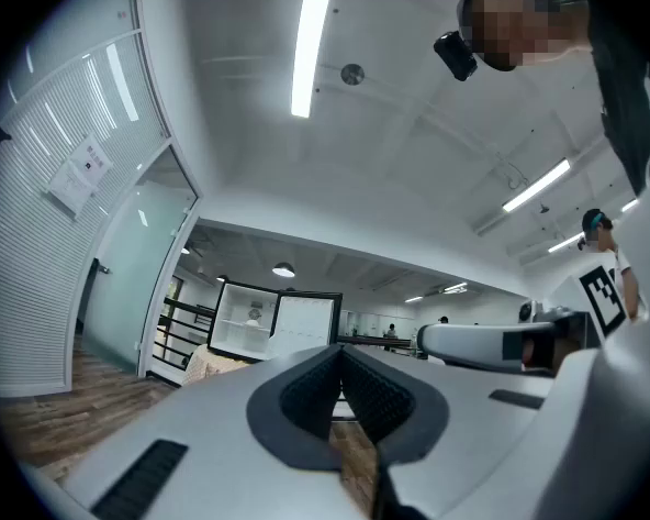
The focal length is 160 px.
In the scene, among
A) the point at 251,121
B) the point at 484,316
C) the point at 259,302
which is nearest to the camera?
the point at 259,302

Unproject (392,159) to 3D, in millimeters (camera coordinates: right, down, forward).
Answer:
(1125, -1714, 2458)

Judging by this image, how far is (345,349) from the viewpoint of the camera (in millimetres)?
97

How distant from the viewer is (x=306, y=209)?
8.008ft

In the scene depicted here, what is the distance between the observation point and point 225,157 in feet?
7.066

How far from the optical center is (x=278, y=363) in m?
0.078

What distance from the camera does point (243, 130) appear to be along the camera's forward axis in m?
2.124

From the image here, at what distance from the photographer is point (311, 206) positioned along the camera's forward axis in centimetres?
247.8

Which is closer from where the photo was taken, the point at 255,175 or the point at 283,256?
the point at 255,175

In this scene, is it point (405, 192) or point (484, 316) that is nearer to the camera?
point (405, 192)

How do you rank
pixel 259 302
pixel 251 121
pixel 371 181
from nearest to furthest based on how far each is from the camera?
pixel 259 302 → pixel 251 121 → pixel 371 181

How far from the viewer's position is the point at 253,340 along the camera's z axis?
1.085m

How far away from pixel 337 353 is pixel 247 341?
1.253 metres

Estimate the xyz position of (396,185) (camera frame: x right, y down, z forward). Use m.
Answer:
(1.388, -1.475, 2.928)

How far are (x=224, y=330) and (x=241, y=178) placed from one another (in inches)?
95.68

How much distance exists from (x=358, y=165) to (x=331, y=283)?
357.3 centimetres

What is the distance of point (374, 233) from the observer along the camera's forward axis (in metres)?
2.493

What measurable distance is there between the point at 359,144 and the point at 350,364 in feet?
9.911

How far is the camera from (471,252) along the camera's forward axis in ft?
9.268

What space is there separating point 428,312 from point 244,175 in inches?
254.56

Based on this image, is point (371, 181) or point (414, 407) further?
point (371, 181)

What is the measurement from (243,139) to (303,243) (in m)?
2.056

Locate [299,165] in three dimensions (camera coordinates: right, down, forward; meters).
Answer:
(-0.469, -1.677, 2.726)
